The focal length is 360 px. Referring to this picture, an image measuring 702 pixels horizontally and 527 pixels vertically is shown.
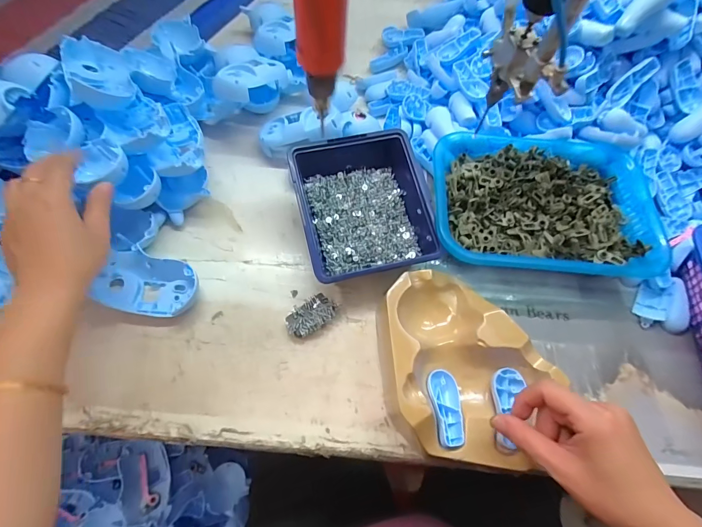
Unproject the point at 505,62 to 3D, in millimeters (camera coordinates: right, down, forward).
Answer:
(123, -159, 283)

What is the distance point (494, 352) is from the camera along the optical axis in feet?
1.201

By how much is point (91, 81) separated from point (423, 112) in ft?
1.352

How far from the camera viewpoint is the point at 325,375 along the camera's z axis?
1.227 ft

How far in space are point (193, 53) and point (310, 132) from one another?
22.3 cm

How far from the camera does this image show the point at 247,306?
0.404 m

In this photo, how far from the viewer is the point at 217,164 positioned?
1.611ft

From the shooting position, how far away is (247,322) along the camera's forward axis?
0.396 m

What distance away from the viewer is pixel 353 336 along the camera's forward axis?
0.393 metres

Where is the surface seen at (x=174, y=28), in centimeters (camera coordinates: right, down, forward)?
(-25.9, -34.3, 52.1)

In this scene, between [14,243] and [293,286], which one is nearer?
[14,243]

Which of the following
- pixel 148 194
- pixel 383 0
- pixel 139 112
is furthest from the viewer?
pixel 383 0

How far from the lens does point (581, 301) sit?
418 mm

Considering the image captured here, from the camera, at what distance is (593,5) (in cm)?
43.3

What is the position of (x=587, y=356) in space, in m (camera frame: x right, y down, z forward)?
(0.261, 0.102, 0.392)

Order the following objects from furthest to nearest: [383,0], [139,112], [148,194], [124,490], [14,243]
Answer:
[383,0] → [124,490] → [139,112] → [148,194] → [14,243]

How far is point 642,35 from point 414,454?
0.565 metres

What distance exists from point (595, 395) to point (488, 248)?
0.624 ft

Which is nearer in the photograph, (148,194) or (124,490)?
(148,194)

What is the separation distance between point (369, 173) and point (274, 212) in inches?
5.18

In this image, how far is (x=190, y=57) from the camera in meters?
0.507

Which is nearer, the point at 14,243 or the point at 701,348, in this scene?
the point at 14,243

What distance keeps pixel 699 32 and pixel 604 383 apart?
446 millimetres
